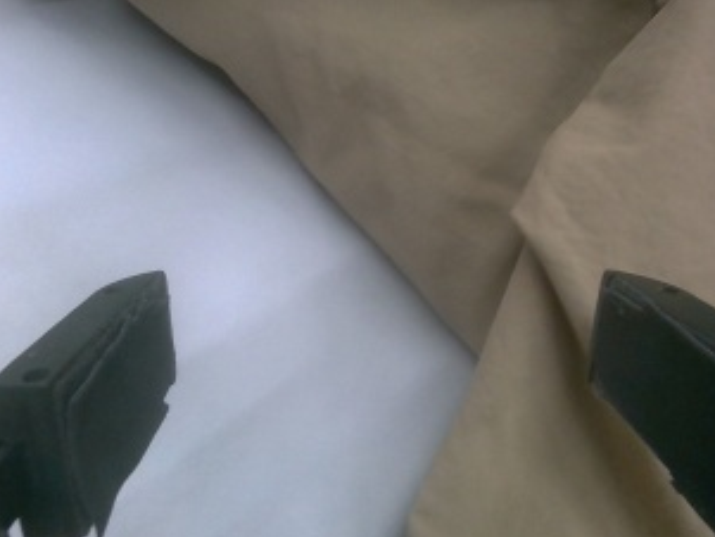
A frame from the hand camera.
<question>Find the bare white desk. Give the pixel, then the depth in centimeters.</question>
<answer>(3, 160), 17.8cm</answer>
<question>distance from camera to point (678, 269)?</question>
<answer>13.1cm</answer>
